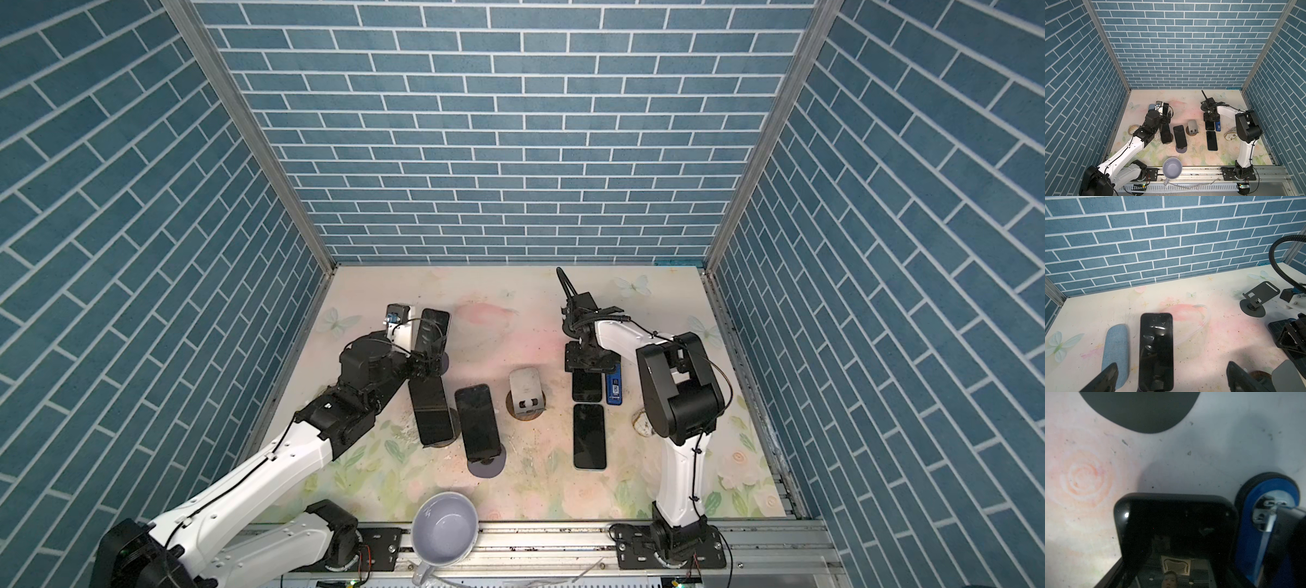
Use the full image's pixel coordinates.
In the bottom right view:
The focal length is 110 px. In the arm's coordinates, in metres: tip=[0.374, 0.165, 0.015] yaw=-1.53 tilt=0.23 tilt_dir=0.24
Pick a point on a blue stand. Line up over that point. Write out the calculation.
Blue stand: at (1265, 517)
Spot straight below the gripper: (1170, 555)
Offset right in the image ~ 0.067 m
Offset up in the image ~ 0.039 m
Image right, in the arm's axes = (cos(yaw), sin(yaw)) = (cos(-1.53), sin(-1.53)) = (0.041, -0.999)
Image up, in the arm's axes = (-sin(yaw), cos(yaw)) = (0.999, 0.041)
Move = offset right * image right + offset up * image up = 0.067 * (0.041, -0.999) + 0.039 * (0.999, 0.041) = (0.042, -0.065) m
New position = tip + move = (0.374, 0.165) + (0.042, -0.065) = (0.416, 0.100) m
Length of the move = sqrt(0.042**2 + (-0.065)**2) = 0.077 m
Lined up to begin with (within 0.02 m)? 0.077 >= 0.02, so no
